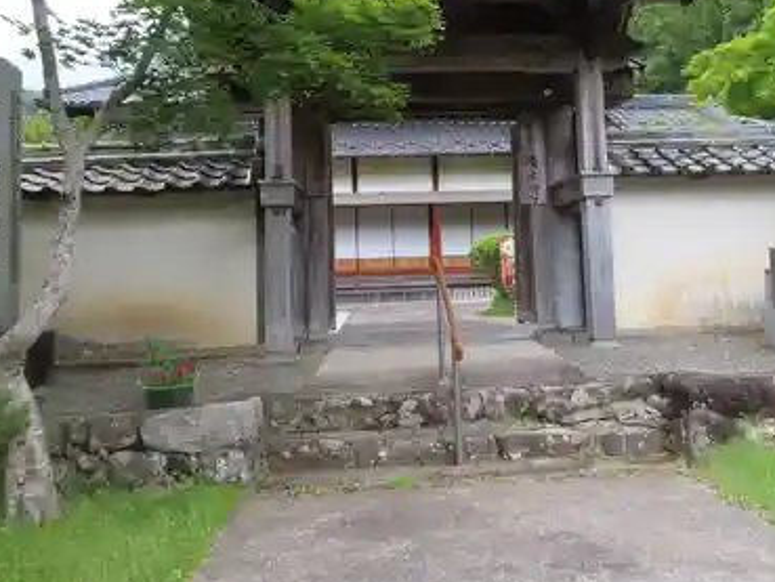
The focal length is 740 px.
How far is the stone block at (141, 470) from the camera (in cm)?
455.1
